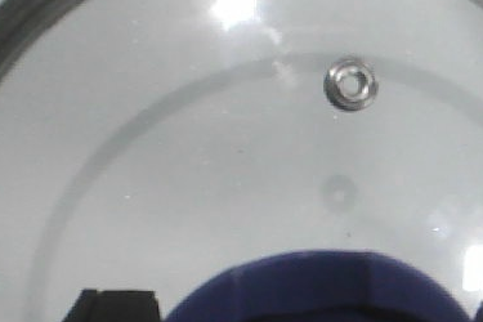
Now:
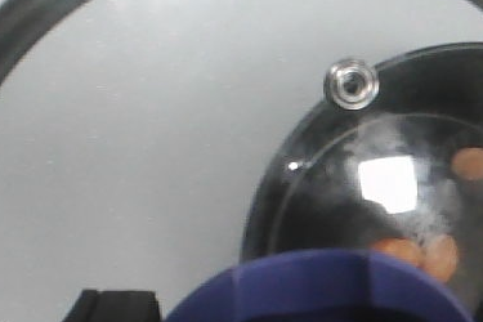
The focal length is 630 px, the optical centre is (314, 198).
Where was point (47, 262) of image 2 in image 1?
[403, 23]
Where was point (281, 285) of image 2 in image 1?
moved
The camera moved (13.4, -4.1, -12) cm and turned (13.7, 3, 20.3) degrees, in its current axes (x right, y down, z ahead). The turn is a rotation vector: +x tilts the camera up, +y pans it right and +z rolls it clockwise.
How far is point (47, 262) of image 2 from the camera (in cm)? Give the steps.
Match in image 1: (403, 23)
Lens distortion: small
With the camera's turn undone = (403, 23) rotated by (-13.7, -3, -20.3) degrees = (330, 162)
Disparity in x = 330 - 47 = 283 px
Pixels from centre = 330 - 314 = 16 px
Depth = (focal length · move right - pixels from centre · move ahead) / disparity = (630 · 13.4 - 16 · (-12)) / 283 = (8442 - (-192)) / 283 = 8634 / 283 = 30.5 cm
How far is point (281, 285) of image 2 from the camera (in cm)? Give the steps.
Match in image 1: it moved, so can't triangulate
Depth ≈ 8.6 cm
